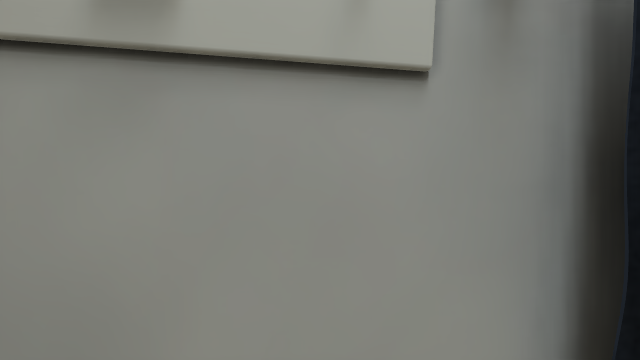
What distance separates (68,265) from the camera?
24.1 cm

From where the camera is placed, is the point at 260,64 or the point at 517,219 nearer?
the point at 260,64

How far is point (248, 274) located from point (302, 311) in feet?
0.11

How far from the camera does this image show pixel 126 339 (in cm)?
24.8

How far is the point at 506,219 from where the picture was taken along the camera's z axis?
282 millimetres

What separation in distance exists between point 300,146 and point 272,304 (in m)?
0.08

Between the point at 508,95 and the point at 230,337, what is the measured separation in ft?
0.63

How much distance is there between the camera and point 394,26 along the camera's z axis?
25.6 centimetres

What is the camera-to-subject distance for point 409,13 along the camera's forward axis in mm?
257

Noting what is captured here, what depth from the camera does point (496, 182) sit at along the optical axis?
279 mm

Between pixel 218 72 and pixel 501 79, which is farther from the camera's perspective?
pixel 501 79

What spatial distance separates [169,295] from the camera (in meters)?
0.25

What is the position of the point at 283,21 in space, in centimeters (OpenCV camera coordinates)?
(-1.7, -7.6, 24.5)

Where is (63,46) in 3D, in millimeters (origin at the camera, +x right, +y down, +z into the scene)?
(-117, -61, 234)

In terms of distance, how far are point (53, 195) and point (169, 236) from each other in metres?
0.06

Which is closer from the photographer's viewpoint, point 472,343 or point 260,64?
point 260,64

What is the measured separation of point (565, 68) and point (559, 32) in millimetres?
20

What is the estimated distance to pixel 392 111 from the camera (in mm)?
266

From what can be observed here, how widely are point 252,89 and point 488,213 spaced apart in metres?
0.14

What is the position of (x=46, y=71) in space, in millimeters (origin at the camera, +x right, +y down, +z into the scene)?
(-124, -49, 234)

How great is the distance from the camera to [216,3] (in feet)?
0.78
